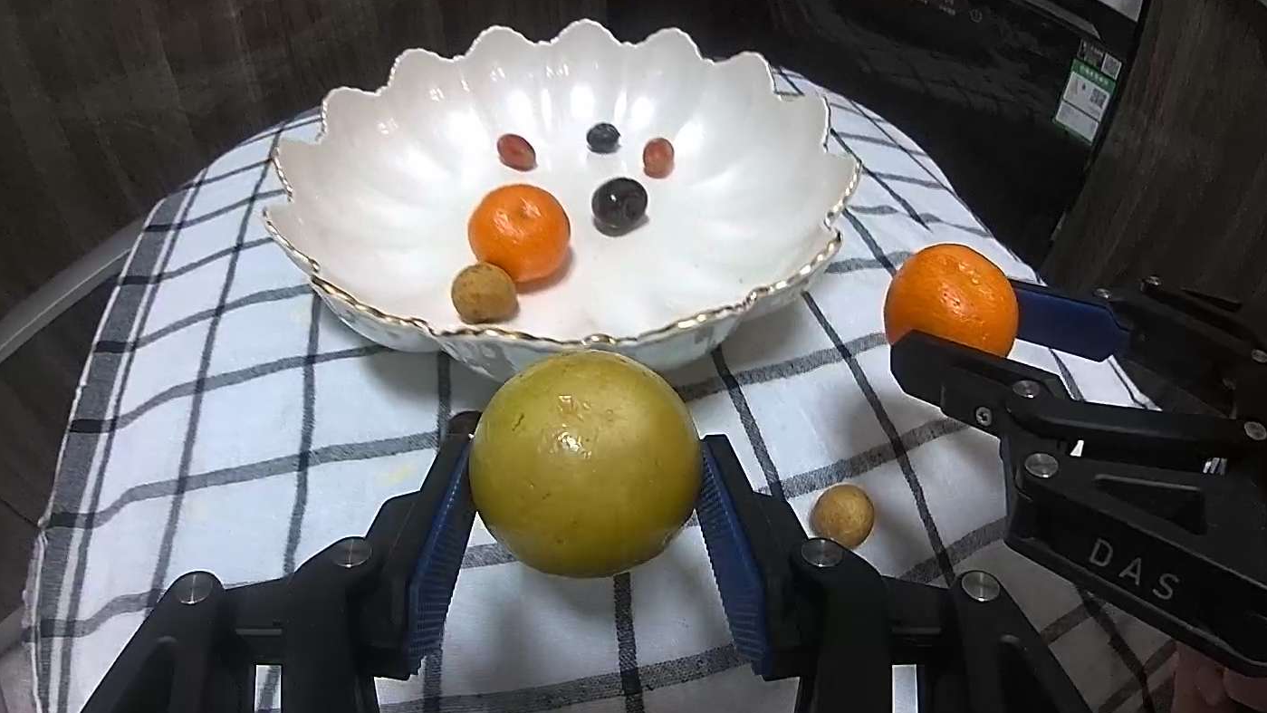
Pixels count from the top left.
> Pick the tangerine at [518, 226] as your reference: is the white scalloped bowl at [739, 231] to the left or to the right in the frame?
Right.
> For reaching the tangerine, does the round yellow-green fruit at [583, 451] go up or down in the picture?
Up.
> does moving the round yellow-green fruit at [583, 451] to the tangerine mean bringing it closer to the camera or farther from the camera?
Farther.
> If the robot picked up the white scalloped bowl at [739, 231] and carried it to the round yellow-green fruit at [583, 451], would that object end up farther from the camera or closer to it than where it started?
Closer.
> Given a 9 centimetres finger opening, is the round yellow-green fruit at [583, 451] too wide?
No.
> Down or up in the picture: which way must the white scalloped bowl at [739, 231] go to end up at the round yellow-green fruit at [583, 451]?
Down.
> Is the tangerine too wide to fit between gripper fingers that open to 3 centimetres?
Yes.
